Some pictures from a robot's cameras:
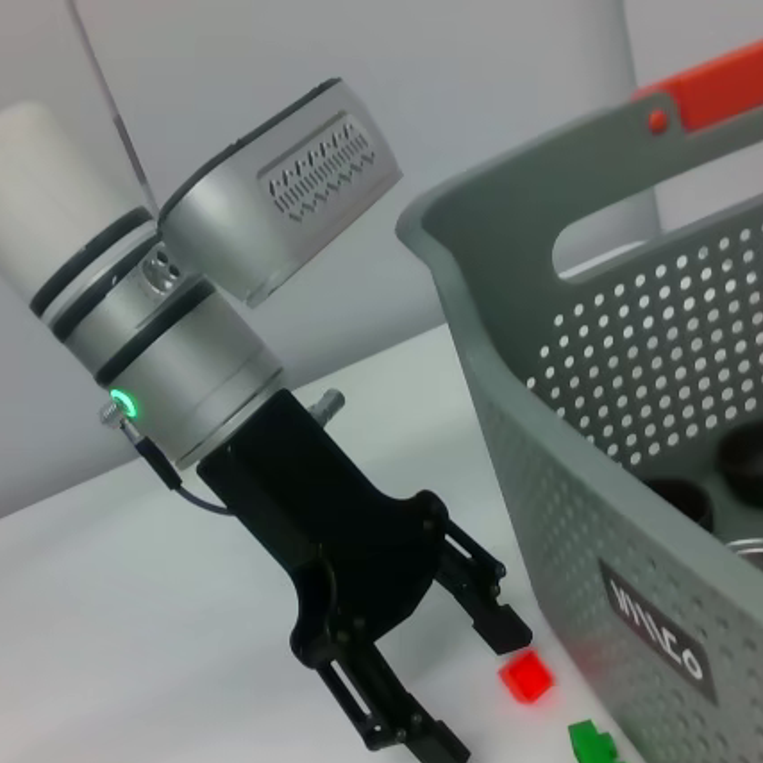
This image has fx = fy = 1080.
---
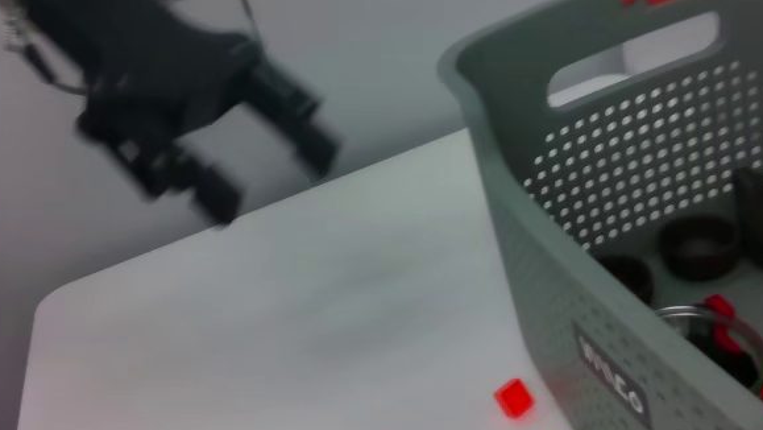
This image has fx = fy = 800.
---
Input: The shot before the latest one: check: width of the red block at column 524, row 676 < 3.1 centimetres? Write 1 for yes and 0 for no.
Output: 1
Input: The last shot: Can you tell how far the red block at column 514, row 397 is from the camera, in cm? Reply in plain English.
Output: Around 45.3 centimetres.
